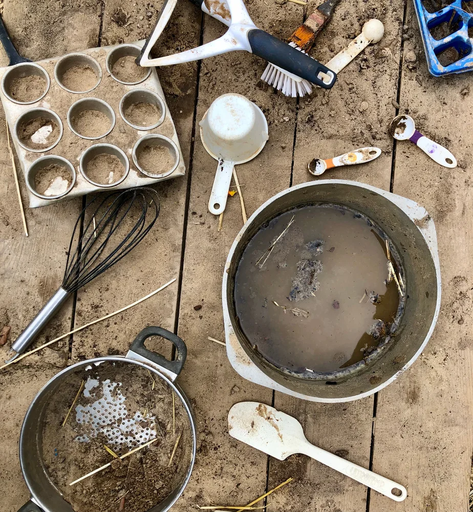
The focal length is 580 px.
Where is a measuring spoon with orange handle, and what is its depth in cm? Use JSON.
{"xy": [343, 160], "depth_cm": 79.6}
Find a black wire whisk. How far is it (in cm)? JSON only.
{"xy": [98, 247], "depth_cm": 80.2}
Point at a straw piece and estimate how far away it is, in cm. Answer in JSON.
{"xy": [16, 182], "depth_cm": 79.7}
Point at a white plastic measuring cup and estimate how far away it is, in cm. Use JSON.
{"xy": [231, 140], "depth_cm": 76.2}
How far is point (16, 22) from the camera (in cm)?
80.6
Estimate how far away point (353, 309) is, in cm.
80.4
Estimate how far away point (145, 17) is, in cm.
81.1
